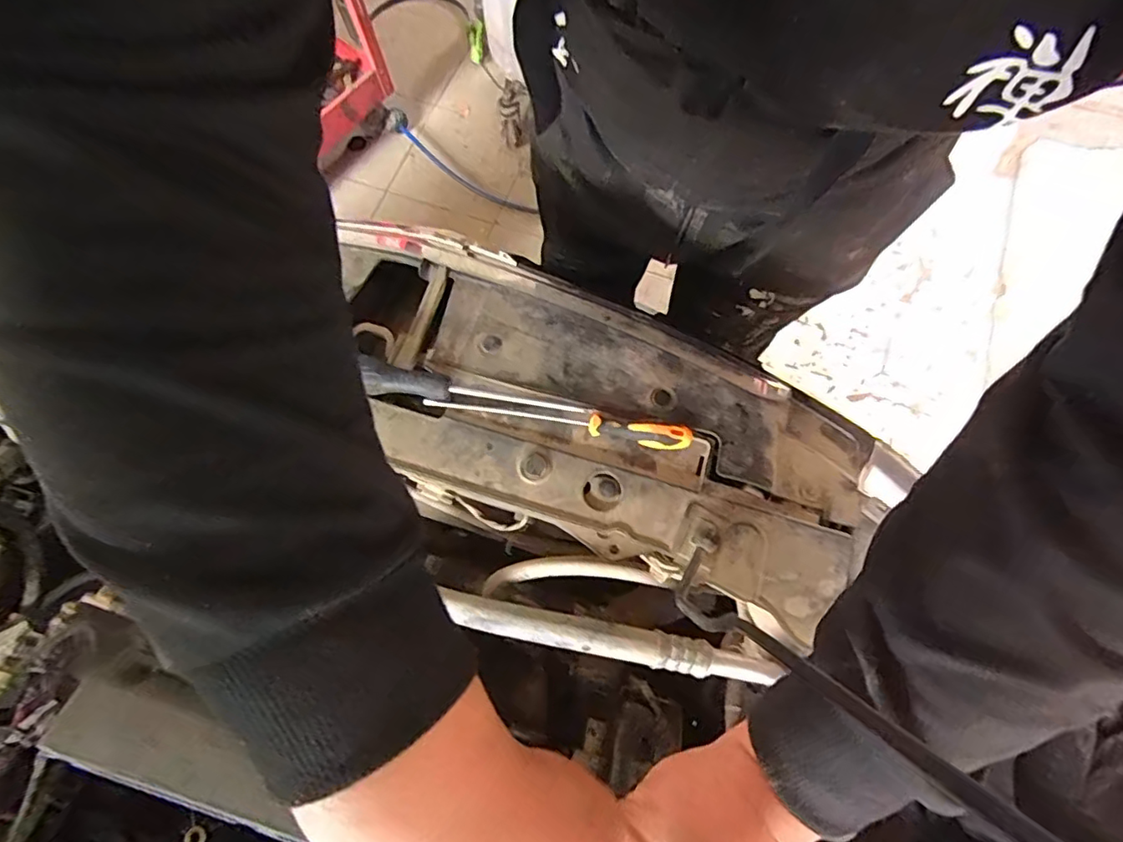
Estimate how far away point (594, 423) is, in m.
0.48
